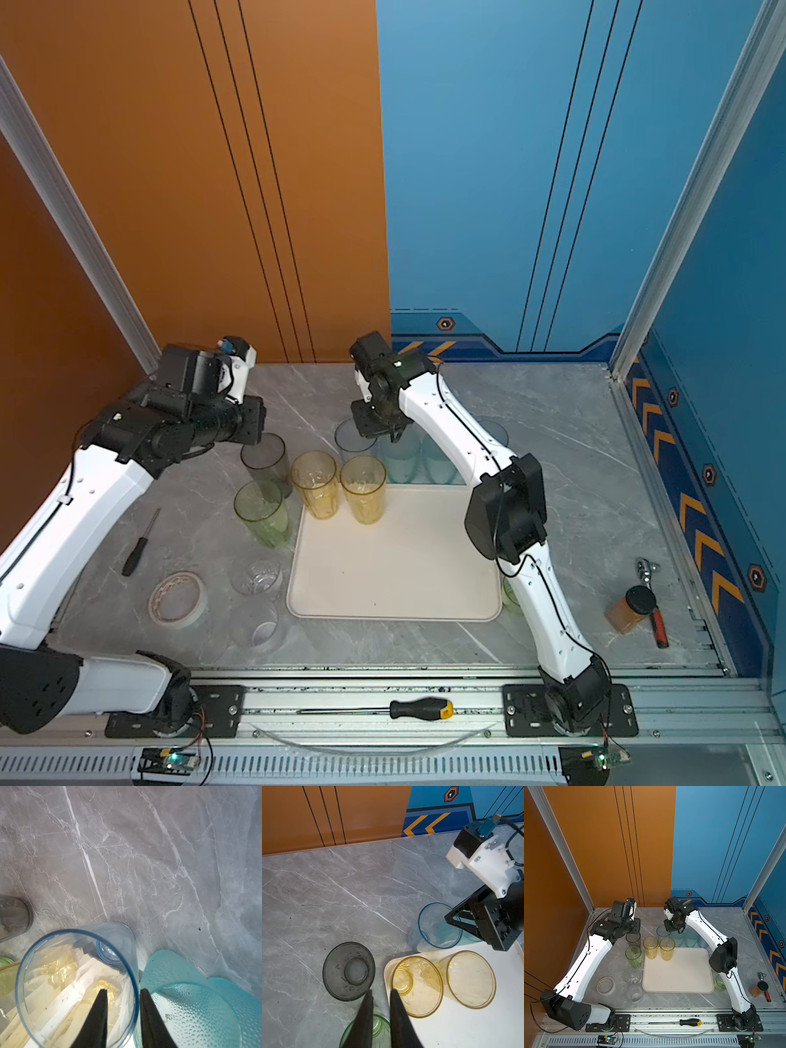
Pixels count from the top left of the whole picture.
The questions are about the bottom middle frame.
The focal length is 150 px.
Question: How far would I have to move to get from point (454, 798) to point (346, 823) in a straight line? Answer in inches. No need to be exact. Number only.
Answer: 14

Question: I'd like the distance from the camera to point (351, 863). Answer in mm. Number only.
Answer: 455

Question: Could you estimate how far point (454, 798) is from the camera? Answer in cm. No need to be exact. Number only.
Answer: 47

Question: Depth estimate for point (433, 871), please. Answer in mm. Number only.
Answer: 489

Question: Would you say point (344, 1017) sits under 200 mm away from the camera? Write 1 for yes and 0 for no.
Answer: 0

